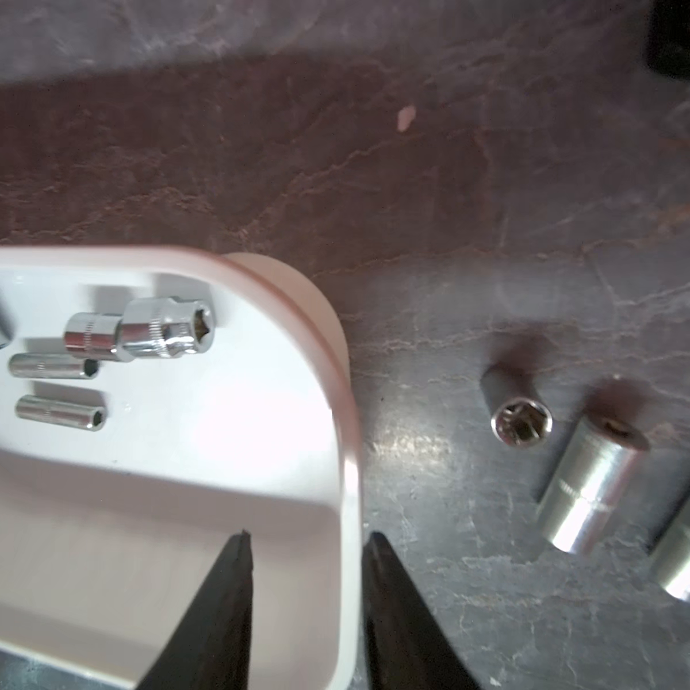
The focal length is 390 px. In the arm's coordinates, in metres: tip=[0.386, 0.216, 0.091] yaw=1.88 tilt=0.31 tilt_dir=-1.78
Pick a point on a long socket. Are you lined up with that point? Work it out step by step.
Long socket: at (605, 449)
Going straight down, the gripper lands at: (352, 409)
Offset right in the picture ≈ 0.087 m
Offset up in the picture ≈ 0.006 m (measured parallel to the ground, though from here the point appears below the landing spot)
Picture right, in the arm's axes = (cos(yaw), sin(yaw)) = (cos(1.88), sin(1.88)) = (-0.304, 0.953)
Picture up, in the arm's axes = (-sin(yaw), cos(yaw)) = (-0.953, -0.304)
Move = offset right · picture right + offset up · picture up = 0.087 · (-0.304, 0.953) + 0.006 · (-0.953, -0.304) = (-0.032, 0.081) m
Target = tip + move = (0.386, 0.216) + (-0.032, 0.081) = (0.354, 0.297) m
Length of the move = √((-0.032)² + 0.081²) = 0.087 m
Lined up (within 0.02 m)? 0.087 ≥ 0.02, so no
